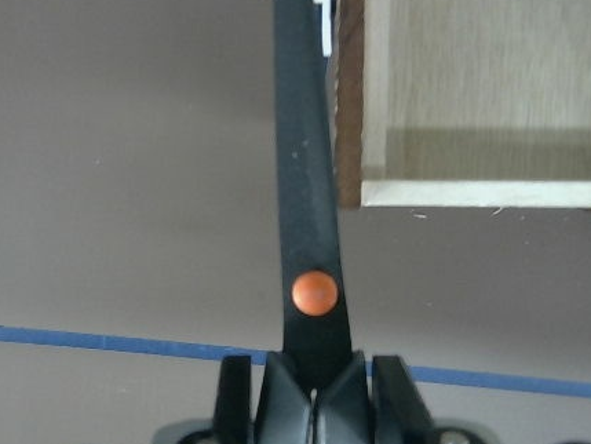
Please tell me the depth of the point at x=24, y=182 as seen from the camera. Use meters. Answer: 0.396m.
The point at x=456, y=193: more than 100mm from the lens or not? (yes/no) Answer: Yes.
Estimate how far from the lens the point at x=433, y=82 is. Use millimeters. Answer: 280mm.
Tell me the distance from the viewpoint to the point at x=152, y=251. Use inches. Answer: 15.9in.
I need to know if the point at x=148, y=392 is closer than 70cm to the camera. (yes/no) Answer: Yes.
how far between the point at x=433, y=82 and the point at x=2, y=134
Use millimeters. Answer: 266mm.
